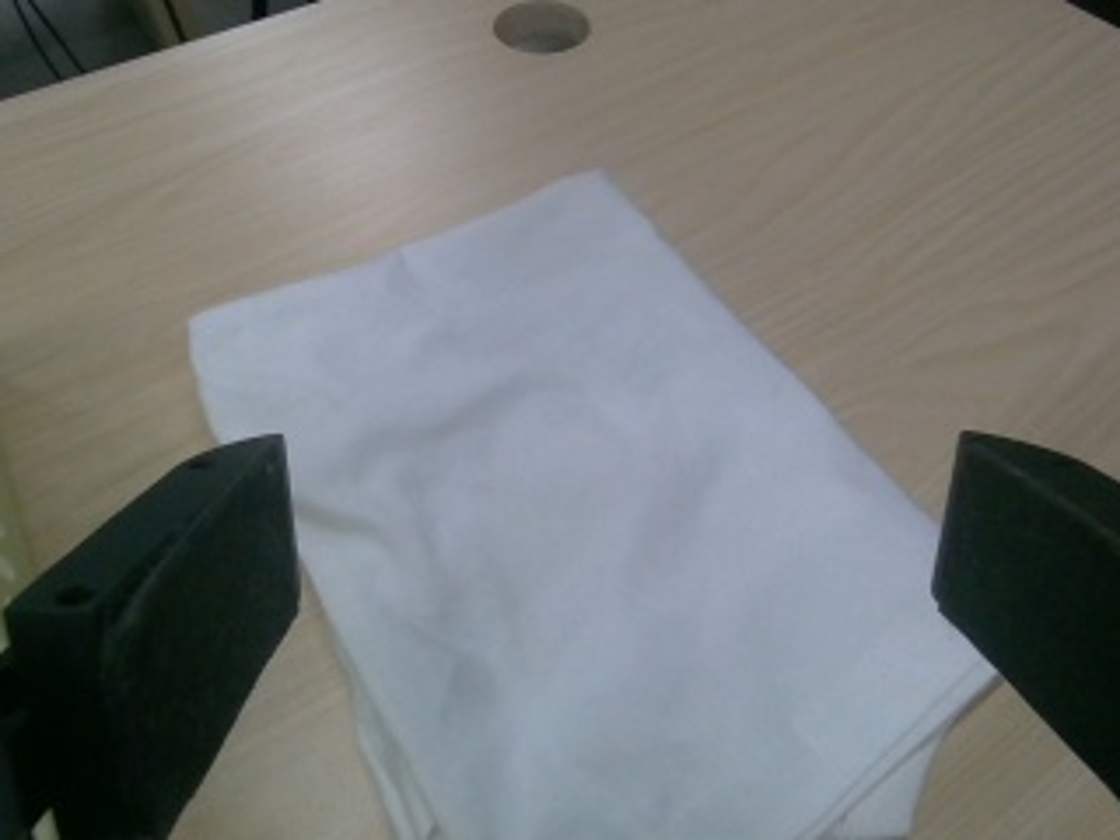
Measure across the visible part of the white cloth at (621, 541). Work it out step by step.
Real span ~ 16.5 cm
Endpoints: (348, 666), (848, 438)
Apparent span = sqrt((848 - 348)**2 + (666 - 438)**2) = 550 px
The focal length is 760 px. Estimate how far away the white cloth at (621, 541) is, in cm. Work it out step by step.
Depth = focal length * real span / apparent span = 760 * 16.5 / 550 = 22.8 cm
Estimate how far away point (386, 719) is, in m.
0.19
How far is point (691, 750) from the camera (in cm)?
18.8
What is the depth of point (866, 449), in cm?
25.1
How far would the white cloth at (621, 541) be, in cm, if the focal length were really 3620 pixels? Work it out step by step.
Depth = focal length * real span / apparent span = 3620 * 16.5 / 550 = 108.6 cm
